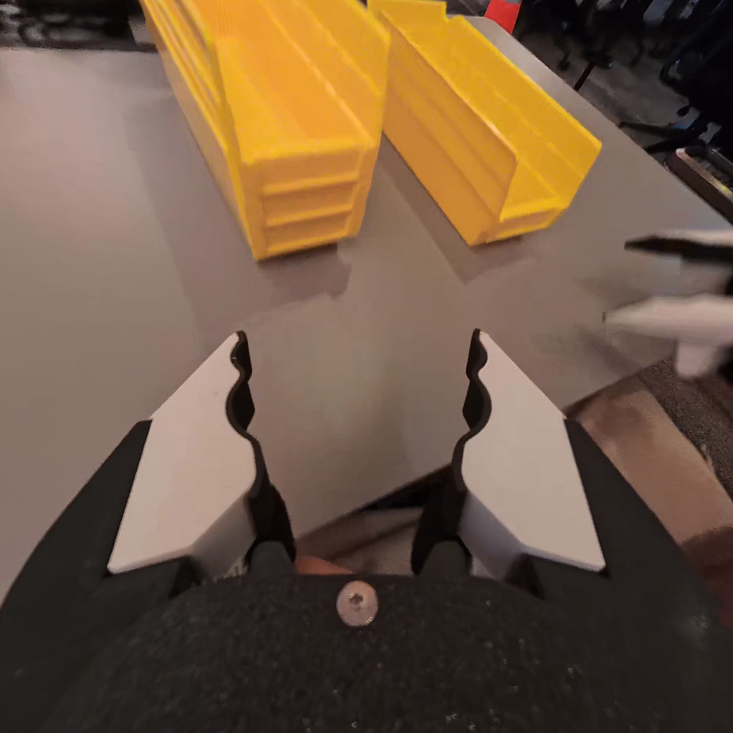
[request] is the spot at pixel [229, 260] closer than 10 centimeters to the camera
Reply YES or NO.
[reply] NO
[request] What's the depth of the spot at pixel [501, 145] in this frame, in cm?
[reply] That's 28.0 centimeters.
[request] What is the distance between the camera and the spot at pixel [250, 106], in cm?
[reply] Looks like 33.3 centimeters.
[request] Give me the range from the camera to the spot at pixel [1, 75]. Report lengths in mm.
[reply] It's 341 millimeters away.
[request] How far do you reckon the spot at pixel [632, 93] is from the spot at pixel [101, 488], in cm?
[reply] About 357.5 centimeters, straight-line.
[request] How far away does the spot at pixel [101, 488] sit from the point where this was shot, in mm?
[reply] Maybe 70 millimeters.
